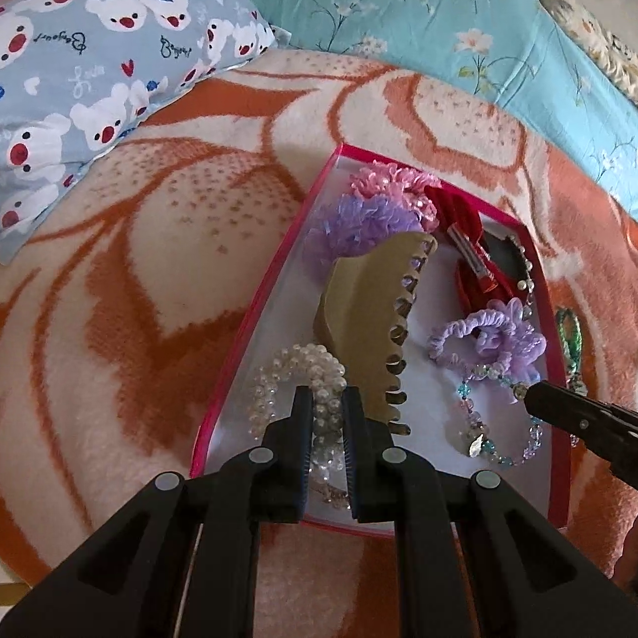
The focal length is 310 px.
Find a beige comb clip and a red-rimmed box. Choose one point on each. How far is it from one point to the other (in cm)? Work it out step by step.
Beige comb clip: at (366, 299), depth ≈ 15.3 cm
Red-rimmed box: at (222, 436), depth ≈ 12.4 cm
Difference in the image plane ≈ 9.0 cm
Depth difference = 15.3 - 12.4 = 2.9 cm
Total distance = sqrt(difference in the image plane^2 + depth difference^2) = sqrt(9.0^2 + 2.9^2) = 9.5 cm
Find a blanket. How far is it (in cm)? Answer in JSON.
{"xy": [84, 355], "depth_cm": 13.2}
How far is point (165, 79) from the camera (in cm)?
23.9
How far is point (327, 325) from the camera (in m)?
0.145
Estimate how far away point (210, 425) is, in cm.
11.7
